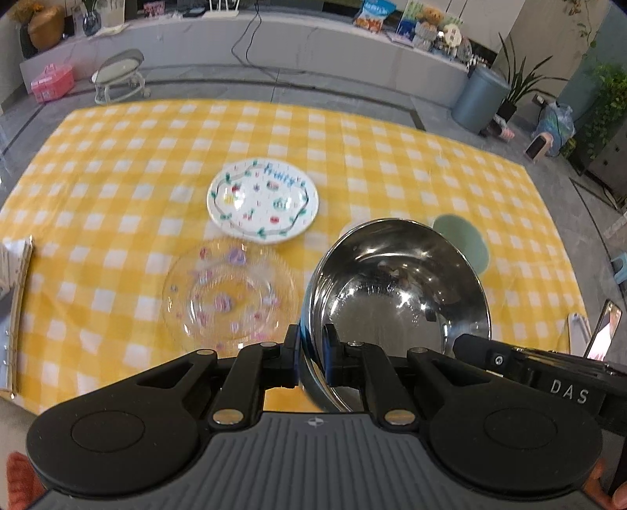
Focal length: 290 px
Q1. does the spot at pixel (187, 149) sit closer to the lens than the spot at pixel (333, 104) does
A1. yes

Q2. Point to a grey bin, then give the depth in millimeters.
A2. (480, 98), 1266 mm

Q3. How much more distant than the spot at pixel (244, 123) is the spot at pixel (113, 64)?
A3. 447 mm

Q4. Give a pixel on a yellow checked tablecloth, and its distance along the optical axis in millimeters.
A4. (118, 165), 373 mm

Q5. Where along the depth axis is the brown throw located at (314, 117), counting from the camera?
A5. There isn't a brown throw in this view.

Q6. I want to know how far the large steel bowl is from the camera.
A6. 195 mm

